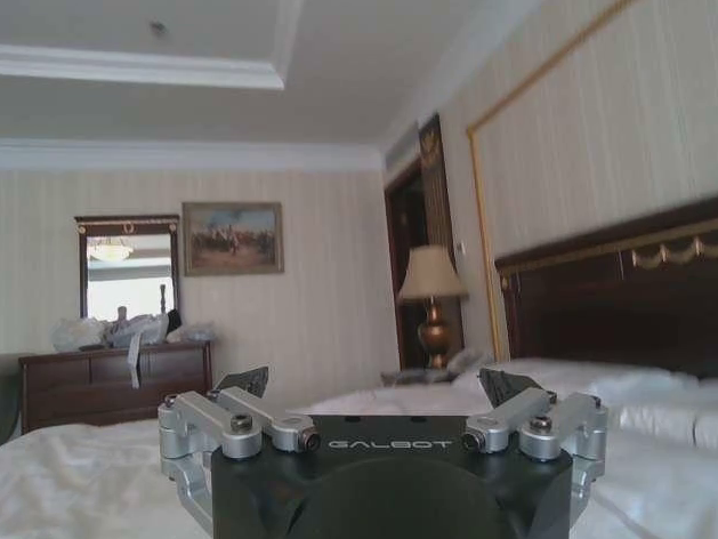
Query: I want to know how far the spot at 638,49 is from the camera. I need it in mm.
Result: around 1556 millimetres
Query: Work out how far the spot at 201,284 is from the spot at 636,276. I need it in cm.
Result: around 304.4 centimetres
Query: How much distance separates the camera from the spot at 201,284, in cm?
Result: around 360.9 centimetres
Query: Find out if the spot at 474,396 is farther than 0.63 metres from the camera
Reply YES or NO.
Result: YES
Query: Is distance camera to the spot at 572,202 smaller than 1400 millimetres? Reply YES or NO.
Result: NO
